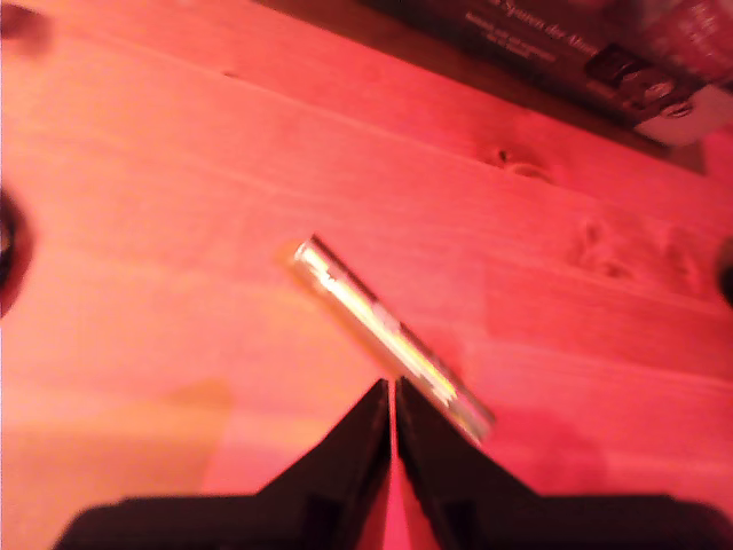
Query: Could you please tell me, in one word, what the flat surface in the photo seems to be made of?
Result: Wood
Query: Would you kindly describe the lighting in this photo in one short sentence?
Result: The scene is bathed in a strong reddish light.
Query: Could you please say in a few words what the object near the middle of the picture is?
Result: A shiny, slim metallic-looking cylinder
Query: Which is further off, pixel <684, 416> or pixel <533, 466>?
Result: Pixel <684, 416>
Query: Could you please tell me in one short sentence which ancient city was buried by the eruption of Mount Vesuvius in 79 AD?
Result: The Roman city of Pompeii was buried by that eruption, as was nearby Herculaneum.
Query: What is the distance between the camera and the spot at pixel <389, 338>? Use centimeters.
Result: 21.2 cm
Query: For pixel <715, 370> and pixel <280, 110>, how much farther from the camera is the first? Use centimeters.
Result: 7.4 cm
